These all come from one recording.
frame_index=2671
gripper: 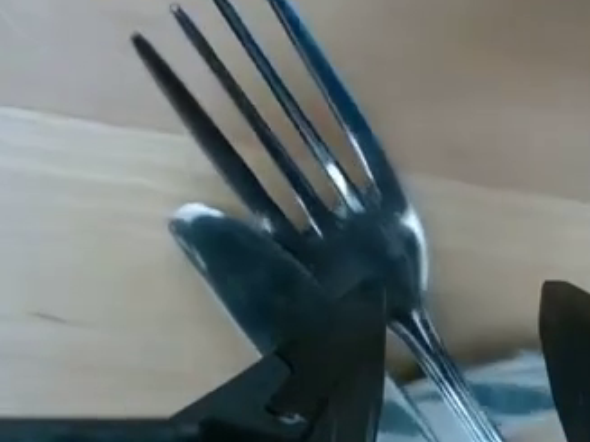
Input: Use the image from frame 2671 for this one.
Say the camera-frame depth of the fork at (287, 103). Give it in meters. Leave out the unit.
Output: 0.115
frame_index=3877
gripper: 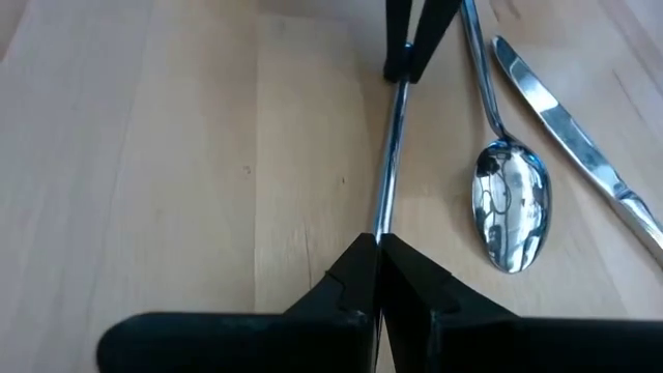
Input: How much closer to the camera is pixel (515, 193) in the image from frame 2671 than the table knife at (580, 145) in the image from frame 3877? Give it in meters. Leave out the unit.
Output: 0.048
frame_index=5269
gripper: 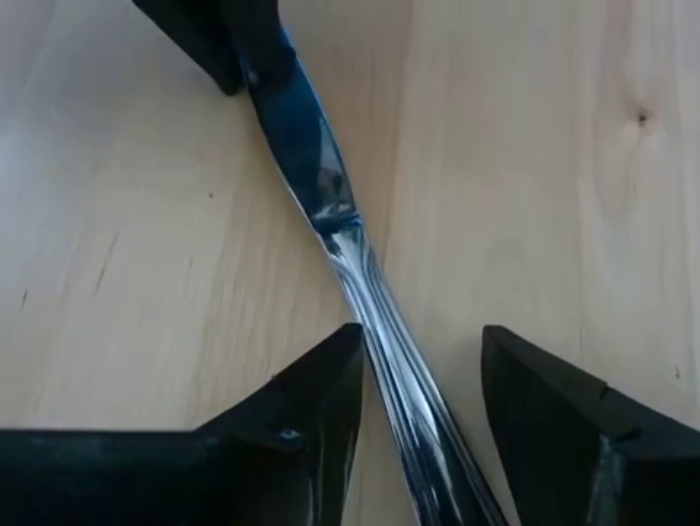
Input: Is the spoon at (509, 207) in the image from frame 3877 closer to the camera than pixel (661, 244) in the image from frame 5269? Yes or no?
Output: no
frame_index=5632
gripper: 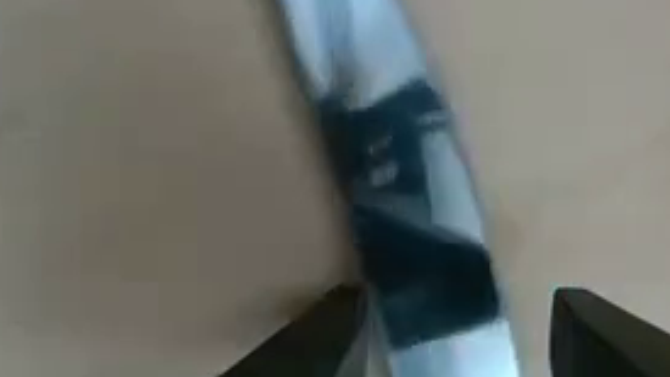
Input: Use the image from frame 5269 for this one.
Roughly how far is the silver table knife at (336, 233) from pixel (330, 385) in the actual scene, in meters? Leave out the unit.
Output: 0.051
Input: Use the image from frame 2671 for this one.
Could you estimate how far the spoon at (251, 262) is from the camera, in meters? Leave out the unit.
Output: 0.115
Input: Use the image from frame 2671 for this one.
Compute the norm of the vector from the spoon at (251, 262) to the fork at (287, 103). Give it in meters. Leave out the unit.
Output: 0.031
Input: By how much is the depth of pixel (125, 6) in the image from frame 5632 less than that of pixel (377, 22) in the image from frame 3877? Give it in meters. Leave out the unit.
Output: 0.079
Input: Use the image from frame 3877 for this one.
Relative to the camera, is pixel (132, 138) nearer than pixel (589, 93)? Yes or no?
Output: yes
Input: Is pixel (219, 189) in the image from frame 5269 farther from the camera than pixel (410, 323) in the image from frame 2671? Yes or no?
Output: yes
